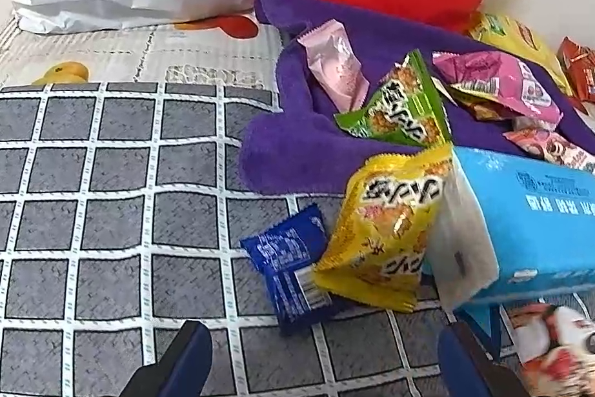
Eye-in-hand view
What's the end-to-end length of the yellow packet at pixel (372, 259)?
In the real world, the longest dimension of the yellow packet at pixel (372, 259) is about 3.2 inches.
